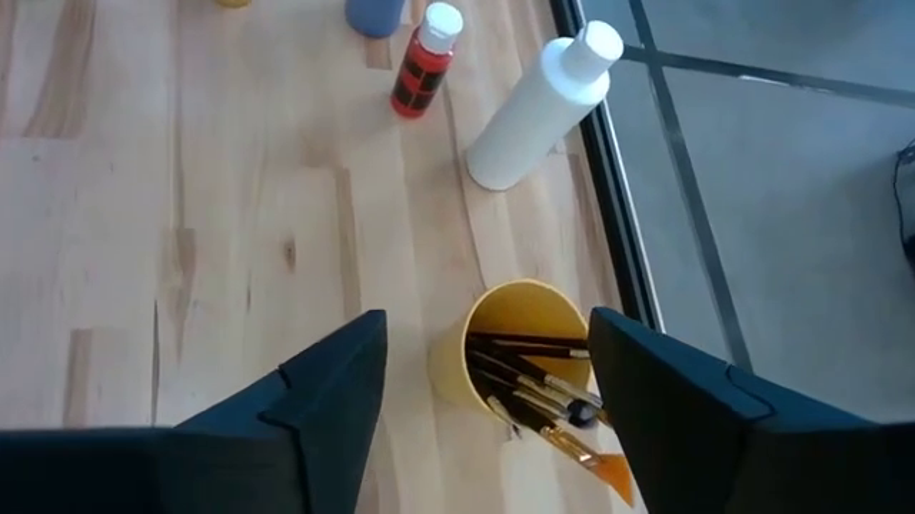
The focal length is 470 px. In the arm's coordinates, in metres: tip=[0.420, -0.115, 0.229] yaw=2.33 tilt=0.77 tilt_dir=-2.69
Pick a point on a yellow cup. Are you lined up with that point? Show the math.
Yellow cup: pixel (522, 307)
Where the gripper would land, going straight down: (372, 395)
Error right in the picture ≈ 0.079 m
Error up in the picture ≈ 0.049 m
Picture right, in the arm's axes = (cos(yaw), sin(yaw)) = (cos(2.33), sin(2.33)) = (-0.688, 0.725)
Picture up, in the arm's axes = (-sin(yaw), cos(yaw)) = (-0.725, -0.688)
Move = error right × picture right + error up × picture up = 0.079 × (-0.688, 0.725) + 0.049 × (-0.725, -0.688) = (-0.090, 0.024) m
New position = tip + move = (0.420, -0.115) + (-0.090, 0.024) = (0.330, -0.091) m
Distance to move = √((-0.090)² + 0.024²) = 0.093 m
Lined up (within 0.02 m)? 0.093 ≥ 0.02, so no
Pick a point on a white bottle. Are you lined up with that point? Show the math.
White bottle: pixel (561, 90)
Where the gripper would land, going straight down: (372, 395)
Error right in the picture ≈ 0.085 m
Error up in the picture ≈ 0.171 m
Picture right, in the arm's axes = (cos(yaw), sin(yaw)) = (cos(2.33), sin(2.33)) = (-0.688, 0.725)
Picture up, in the arm's axes = (-sin(yaw), cos(yaw)) = (-0.725, -0.688)
Move = error right × picture right + error up × picture up = 0.085 × (-0.688, 0.725) + 0.171 × (-0.725, -0.688) = (-0.182, -0.056) m
New position = tip + move = (0.420, -0.115) + (-0.182, -0.056) = (0.238, -0.171) m
Distance to move = √((-0.182)² + (-0.056)²) = 0.190 m
Lined up (within 0.02 m)? 0.190 ≥ 0.02, so no
